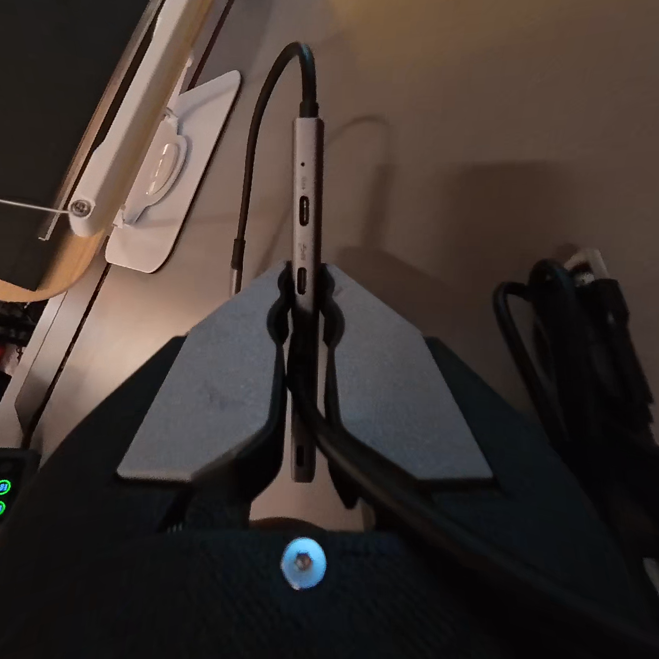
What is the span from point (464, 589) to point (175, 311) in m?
0.298

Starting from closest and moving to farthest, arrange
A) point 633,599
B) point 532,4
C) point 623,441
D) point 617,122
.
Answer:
point 633,599
point 623,441
point 617,122
point 532,4

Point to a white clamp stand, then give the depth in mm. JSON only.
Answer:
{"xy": [146, 125], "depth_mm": 258}

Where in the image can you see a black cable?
[369, 464]

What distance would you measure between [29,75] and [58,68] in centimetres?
1.9

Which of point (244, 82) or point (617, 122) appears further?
point (244, 82)

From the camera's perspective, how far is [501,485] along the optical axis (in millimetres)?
67

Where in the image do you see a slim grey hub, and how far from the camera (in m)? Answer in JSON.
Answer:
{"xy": [308, 182], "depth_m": 0.110}

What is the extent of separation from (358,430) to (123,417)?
4.6 centimetres

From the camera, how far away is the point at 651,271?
0.131 m

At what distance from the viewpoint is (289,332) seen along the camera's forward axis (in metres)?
0.117

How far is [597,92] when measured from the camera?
154mm

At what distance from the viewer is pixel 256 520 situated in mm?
199

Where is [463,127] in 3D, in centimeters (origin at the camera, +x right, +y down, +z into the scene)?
(6.6, -10.3, 18.8)

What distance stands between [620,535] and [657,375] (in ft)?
0.157

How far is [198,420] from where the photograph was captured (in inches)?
2.90

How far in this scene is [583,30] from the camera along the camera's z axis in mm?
164

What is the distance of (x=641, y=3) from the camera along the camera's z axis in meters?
0.153

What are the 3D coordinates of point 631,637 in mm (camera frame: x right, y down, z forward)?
(36, 37, 52)

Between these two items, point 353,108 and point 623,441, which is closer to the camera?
point 623,441
